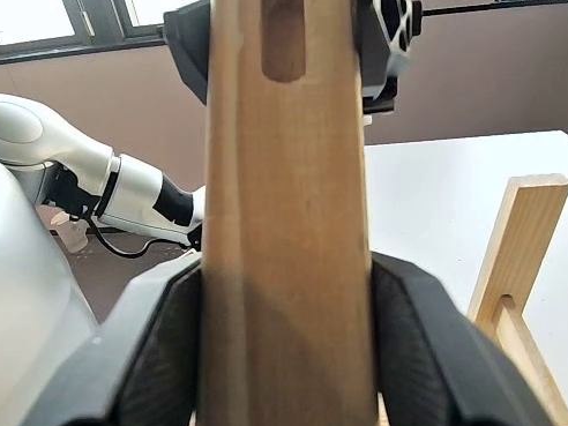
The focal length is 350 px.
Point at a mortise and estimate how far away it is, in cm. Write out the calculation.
Location: (281, 44)
Endpoints: (261, 27), (304, 26)
Span in pixels = √((304 - 261)² + (27 - 26)²) = 43 px
Real span ≈ 1.2 cm
Depth = focal length · real span / span in pixels = 350 · 1.2 / 43 = 9.8 cm
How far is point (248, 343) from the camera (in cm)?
8.0
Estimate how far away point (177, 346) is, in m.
0.07
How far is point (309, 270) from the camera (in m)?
0.08
